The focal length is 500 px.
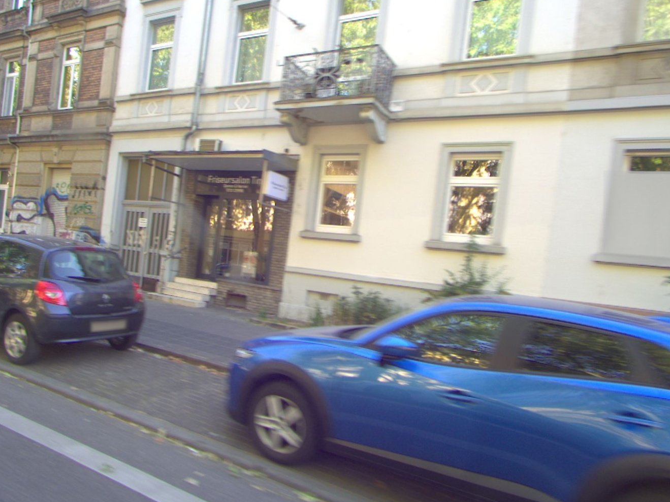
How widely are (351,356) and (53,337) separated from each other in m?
3.89

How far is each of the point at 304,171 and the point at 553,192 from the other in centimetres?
517

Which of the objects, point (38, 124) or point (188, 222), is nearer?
point (188, 222)

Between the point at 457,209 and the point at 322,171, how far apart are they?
5074 mm

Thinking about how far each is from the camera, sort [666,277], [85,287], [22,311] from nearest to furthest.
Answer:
1. [22,311]
2. [85,287]
3. [666,277]

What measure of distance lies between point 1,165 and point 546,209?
17.8 meters

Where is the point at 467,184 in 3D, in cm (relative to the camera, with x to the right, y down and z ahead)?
(256, -123, 1006)

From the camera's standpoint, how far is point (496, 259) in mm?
9548

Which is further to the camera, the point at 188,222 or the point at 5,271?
the point at 188,222

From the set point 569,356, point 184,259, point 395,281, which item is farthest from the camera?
point 184,259

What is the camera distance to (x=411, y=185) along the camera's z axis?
10.4 metres

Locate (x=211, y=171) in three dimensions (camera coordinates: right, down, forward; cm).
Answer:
(-320, -196, 1279)

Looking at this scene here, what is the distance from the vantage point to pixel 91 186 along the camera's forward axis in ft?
48.0

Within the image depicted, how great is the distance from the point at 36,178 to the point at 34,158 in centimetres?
70

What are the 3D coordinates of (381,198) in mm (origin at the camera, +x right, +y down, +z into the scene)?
(941, -1040, 10641)

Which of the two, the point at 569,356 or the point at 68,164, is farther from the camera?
the point at 68,164

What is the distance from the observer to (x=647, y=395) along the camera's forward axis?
292 centimetres

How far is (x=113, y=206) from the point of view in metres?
14.3

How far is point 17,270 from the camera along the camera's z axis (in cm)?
594

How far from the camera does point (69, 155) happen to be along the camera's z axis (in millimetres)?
15224

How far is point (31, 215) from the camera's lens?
52.4ft

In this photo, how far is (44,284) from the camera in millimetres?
5714

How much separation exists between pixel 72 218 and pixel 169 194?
374 centimetres
